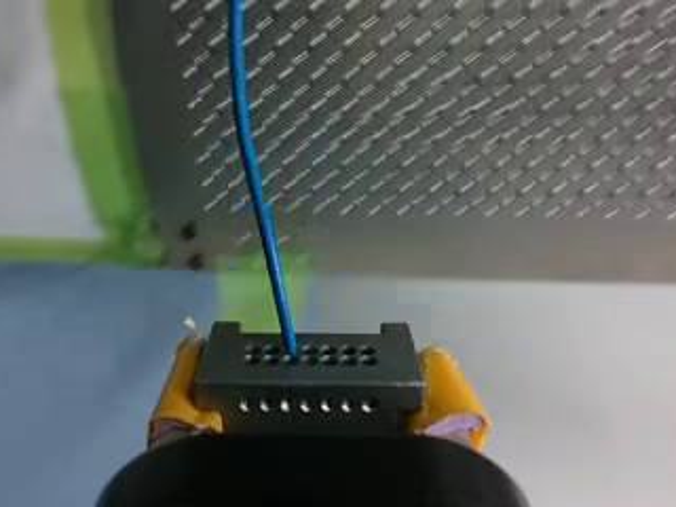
Query: Depth ordering question: the spot at (189,129) in front of the spot at (567,455) relative to the camera?
Result: Yes.
Query: Depth to the spot at (586,349), please.
Result: The depth is 62.8 cm.
Query: Please report the distance between the lens and the spot at (309,246).
Result: Its depth is about 48.0 cm.
Query: i need the depth for the spot at (60,260)
Result: 51.2 cm.
Query: How far from the camera would you say the spot at (55,385) is?
Result: Close to 63.5 cm.
